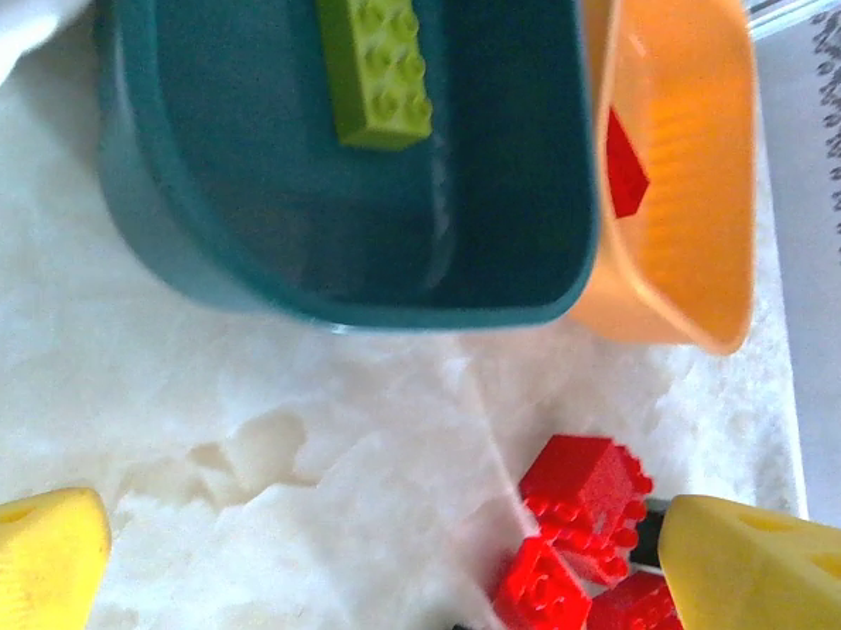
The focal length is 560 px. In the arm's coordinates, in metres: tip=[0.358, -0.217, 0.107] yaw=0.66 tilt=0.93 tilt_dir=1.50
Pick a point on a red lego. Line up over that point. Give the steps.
Red lego: at (540, 602)
Spot straight below the gripper: (174, 479)
Gap right in the image ≈ 0.147 m
Gap up in the image ≈ -0.056 m
Image right, in the arm's axes = (cos(yaw), sin(yaw)) = (cos(0.66), sin(0.66)) = (0.790, 0.613)
Image up, in the arm's axes = (-sin(yaw), cos(yaw)) = (-0.613, 0.790)
Move = gap right × image right + gap up × image up = 0.147 × (0.790, 0.613) + (-0.056) × (-0.613, 0.790) = (0.150, 0.046) m
New position = tip + move = (0.358, -0.217) + (0.150, 0.046) = (0.508, -0.171) m
Length of the move = √(0.150² + 0.046²) = 0.157 m
Lined up to begin with (within 0.02 m)? 0.157 ≥ 0.02, so no
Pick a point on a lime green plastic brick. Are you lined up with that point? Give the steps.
Lime green plastic brick: at (368, 20)
Spot straight below the gripper: (174, 479)
Gap right in the image ≈ 0.044 m
Gap up in the image ≈ 0.154 m
Image right, in the arm's axes = (cos(yaw), sin(yaw)) = (cos(0.66), sin(0.66)) = (0.790, 0.613)
Image up, in the arm's axes = (-sin(yaw), cos(yaw)) = (-0.613, 0.790)
Move = gap right × image right + gap up × image up = 0.044 × (0.790, 0.613) + 0.154 × (-0.613, 0.790) = (-0.060, 0.149) m
New position = tip + move = (0.358, -0.217) + (-0.060, 0.149) = (0.298, -0.068) m
Length of the move = √((-0.060)² + 0.149²) = 0.161 m
Lined up (within 0.02 m)? 0.161 ≥ 0.02, so no
